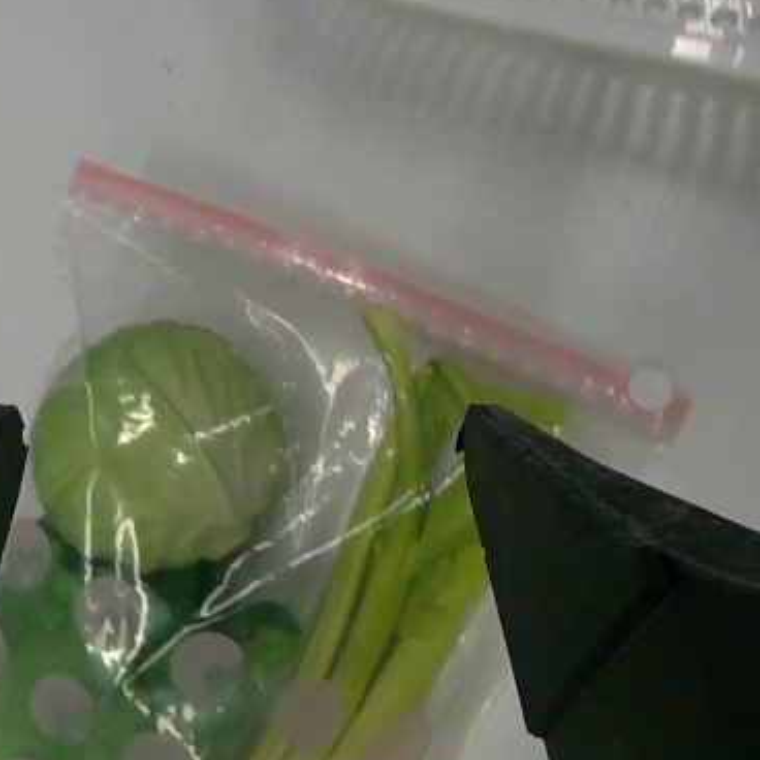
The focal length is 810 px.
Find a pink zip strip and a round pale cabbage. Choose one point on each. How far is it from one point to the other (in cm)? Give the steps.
Pink zip strip: pixel (525, 352), depth: about 30.7 cm
Round pale cabbage: pixel (157, 438), depth: about 29.1 cm
Offset in the image plane: about 14.1 cm
Depth offset = 30.7 - 29.1 = 1.6 cm
Distance = sqrt(offset in the image plane^2 + depth offset^2) = sqrt(14.1^2 + 1.6^2) = 14.2 cm
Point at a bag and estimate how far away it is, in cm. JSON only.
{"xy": [240, 620], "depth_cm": 30.3}
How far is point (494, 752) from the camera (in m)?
0.309
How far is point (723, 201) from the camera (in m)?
0.282
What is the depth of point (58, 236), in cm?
41.2
